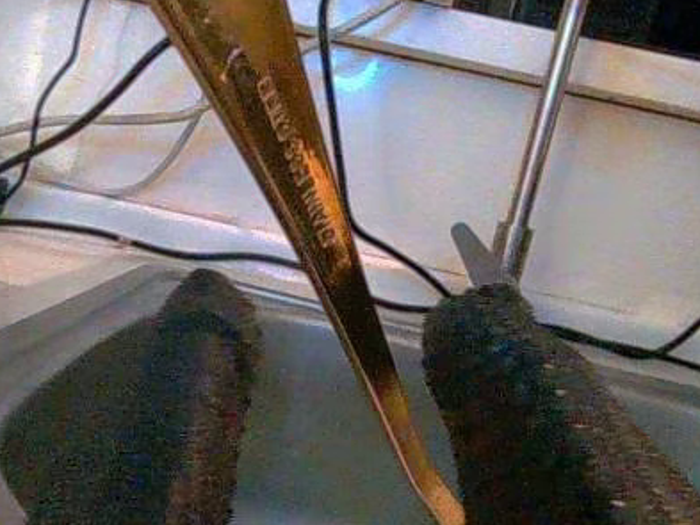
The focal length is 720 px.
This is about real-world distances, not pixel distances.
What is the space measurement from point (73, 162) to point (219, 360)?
537mm

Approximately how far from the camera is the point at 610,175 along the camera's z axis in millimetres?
582

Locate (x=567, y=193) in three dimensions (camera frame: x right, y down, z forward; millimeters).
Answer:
(173, -56, 584)

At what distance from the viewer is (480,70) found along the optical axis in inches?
22.21

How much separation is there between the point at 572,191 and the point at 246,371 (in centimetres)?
53.0

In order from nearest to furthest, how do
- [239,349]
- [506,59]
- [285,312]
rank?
1. [239,349]
2. [285,312]
3. [506,59]

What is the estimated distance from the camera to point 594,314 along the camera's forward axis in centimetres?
59.1

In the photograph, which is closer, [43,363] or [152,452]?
[152,452]

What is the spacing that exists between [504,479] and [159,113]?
20.90 inches

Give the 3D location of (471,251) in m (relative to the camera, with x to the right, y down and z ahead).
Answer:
(0.082, -0.007, 0.492)

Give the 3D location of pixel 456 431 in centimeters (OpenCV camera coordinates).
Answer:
(1.3, 2.1, 9.0)

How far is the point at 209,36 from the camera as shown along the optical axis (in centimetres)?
6.6

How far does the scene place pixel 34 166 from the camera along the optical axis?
1.846 ft

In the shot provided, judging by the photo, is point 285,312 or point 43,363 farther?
point 285,312

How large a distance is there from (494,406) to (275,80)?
0.043m

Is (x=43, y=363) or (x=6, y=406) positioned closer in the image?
(x=6, y=406)

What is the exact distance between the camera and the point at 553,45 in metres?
0.513

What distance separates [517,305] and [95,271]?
0.422 metres

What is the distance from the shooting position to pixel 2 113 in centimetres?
56.4

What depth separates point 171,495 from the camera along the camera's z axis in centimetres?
6.1

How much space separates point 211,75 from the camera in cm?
6.9

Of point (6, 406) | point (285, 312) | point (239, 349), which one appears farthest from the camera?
point (285, 312)

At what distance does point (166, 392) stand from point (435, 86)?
1.728 feet
